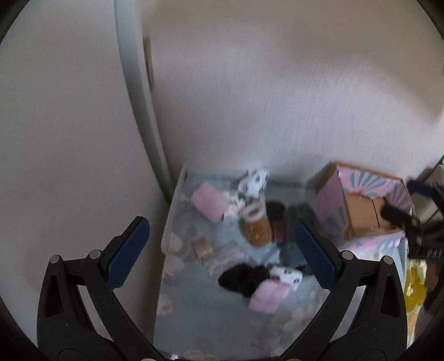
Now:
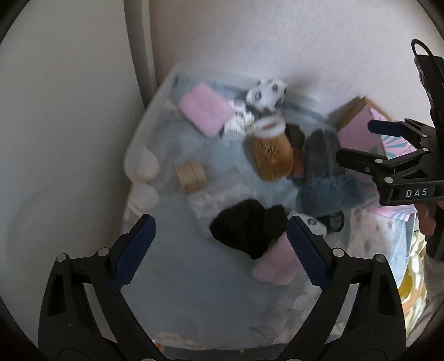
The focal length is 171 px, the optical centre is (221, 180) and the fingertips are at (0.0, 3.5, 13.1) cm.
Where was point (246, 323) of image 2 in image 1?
[248, 341]
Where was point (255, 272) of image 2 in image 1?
[249, 306]
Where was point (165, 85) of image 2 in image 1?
[179, 182]
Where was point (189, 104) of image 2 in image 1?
[198, 197]
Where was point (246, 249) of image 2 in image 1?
[242, 292]
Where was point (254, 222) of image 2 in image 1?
[245, 276]
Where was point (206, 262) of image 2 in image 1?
[217, 301]
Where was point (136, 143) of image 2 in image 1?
[166, 230]
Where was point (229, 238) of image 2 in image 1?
[231, 286]
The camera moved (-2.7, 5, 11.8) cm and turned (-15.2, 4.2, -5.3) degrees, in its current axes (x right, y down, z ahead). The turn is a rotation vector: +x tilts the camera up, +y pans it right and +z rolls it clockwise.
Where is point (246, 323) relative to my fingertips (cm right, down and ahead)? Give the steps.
Match in image 1: (248, 341)
Lens distortion: too large to triangulate
Depth by eye ~ 16.3 cm
Right of the camera ~ 3.2 cm
Down from the camera ~ 18.5 cm
From the fingertips = (right, down, depth) - fingertips = (3.2, 18.5, 16.3) - (0.0, 3.5, 13.1) = (3.2, 15.0, 3.2) cm
Between the fingers? no
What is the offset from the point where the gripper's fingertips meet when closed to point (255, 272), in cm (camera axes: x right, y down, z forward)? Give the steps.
Match in image 1: (249, 306)
Lens distortion: significant, but it mostly cancels in the depth
Corrected for the turn = (249, 306) rotated by (15.2, -4.2, 5.3) degrees = (225, 247)
Disparity in x = 225 - 255 = -30 px
Pixels from centre = 225 - 221 = 4 px
Depth = (focal length * move right - pixels from centre * move ahead) / disparity = (171 * (-2.7) - 4 * 11.8) / (-30) = (-461.7 - 47.2) / (-30) = -508.9 / (-30) = 17.0 cm
Right of the camera ~ 3.8 cm
Down from the camera ~ 10.3 cm
From the fingertips = (right, down, depth) - fingertips = (3.8, 10.3, 17.0) - (0.0, 3.5, 13.1) = (3.8, 6.8, 3.9) cm
Between the fingers? no
